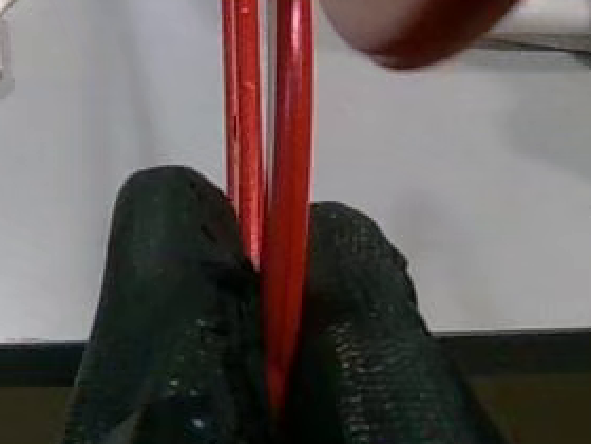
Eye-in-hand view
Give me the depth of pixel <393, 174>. 24.8 cm, roughly.
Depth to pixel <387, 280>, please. The depth is 7.4 cm.
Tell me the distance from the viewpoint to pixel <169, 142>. Looks like 25.7 cm.
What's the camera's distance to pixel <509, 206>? It's about 24.0 cm away.
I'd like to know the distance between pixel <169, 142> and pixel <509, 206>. They're about 9.9 cm apart.
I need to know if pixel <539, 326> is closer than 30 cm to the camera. yep
